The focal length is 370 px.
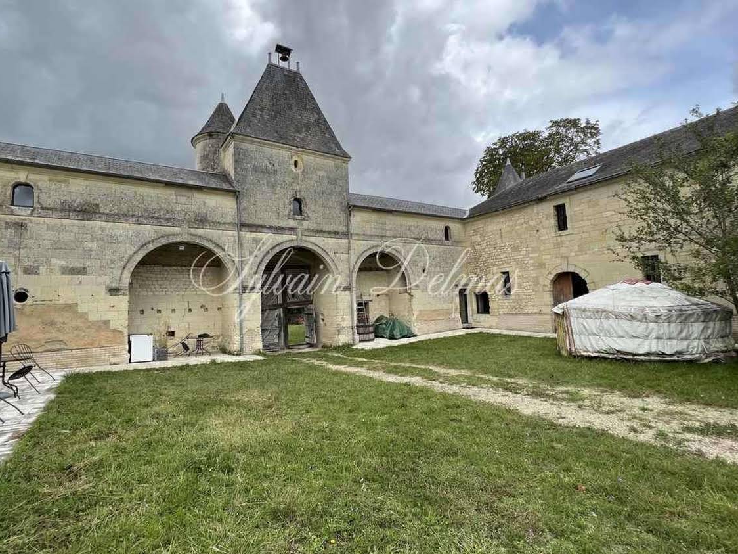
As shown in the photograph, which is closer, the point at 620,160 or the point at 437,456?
the point at 437,456

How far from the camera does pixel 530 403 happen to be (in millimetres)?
5922

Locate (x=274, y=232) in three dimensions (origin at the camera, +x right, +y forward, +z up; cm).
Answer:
(-342, 1322, 160)

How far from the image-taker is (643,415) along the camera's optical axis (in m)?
5.38

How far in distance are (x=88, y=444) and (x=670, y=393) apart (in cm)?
851

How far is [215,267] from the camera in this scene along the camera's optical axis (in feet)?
44.8

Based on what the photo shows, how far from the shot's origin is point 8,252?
9062 millimetres

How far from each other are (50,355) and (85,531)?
958cm

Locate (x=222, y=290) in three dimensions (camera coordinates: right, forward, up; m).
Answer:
(-5.37, 13.30, -0.50)

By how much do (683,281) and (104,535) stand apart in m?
15.3

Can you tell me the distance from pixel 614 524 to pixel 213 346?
1344 centimetres

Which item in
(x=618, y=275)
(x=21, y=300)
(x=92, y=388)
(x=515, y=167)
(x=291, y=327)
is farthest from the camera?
(x=291, y=327)

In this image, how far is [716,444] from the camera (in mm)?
4310

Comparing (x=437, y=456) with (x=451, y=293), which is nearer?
(x=437, y=456)

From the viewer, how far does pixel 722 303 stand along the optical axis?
1157 cm

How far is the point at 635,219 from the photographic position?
12006 mm

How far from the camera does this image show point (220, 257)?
40.2 feet

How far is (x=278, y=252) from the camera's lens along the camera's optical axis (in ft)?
45.1

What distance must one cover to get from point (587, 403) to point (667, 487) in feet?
9.93

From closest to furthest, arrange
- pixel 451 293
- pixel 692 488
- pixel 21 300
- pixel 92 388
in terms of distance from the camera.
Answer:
1. pixel 692 488
2. pixel 92 388
3. pixel 21 300
4. pixel 451 293

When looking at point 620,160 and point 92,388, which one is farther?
point 620,160

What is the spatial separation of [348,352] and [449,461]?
9731mm

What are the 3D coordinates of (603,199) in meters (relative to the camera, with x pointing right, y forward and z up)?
(8.61, 14.14, 2.87)
